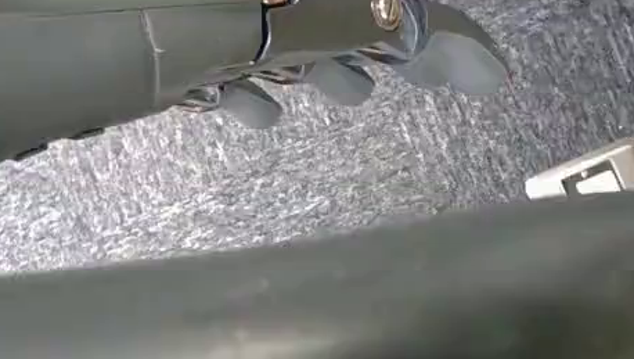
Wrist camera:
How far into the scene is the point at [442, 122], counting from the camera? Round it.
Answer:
68 cm
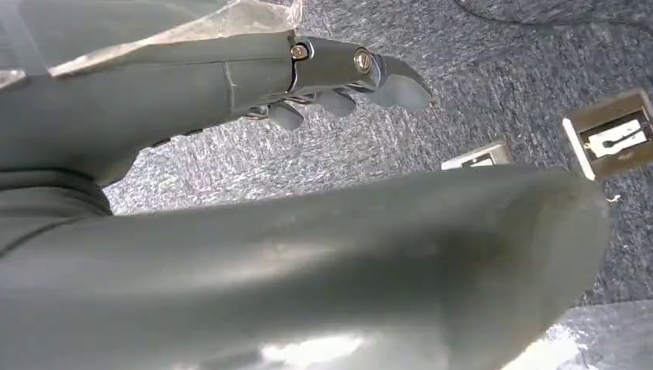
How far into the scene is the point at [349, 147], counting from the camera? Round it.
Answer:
71 cm
